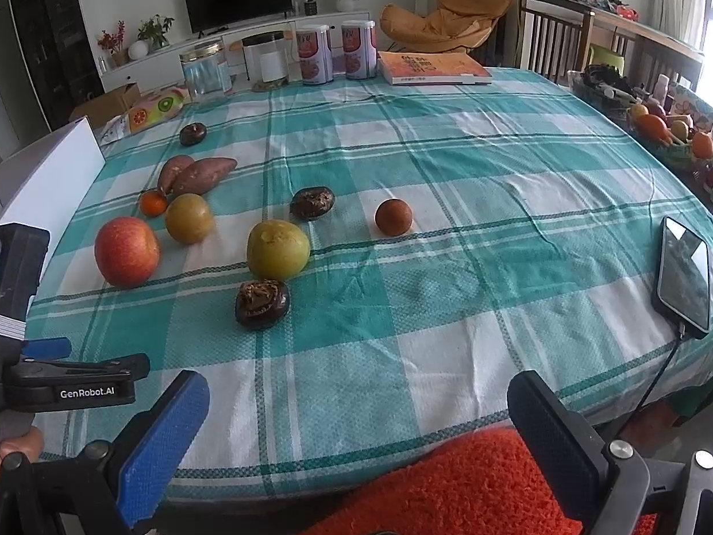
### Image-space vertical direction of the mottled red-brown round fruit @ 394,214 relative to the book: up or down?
down

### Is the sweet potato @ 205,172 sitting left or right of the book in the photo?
left

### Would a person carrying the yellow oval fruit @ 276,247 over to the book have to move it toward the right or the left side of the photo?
right

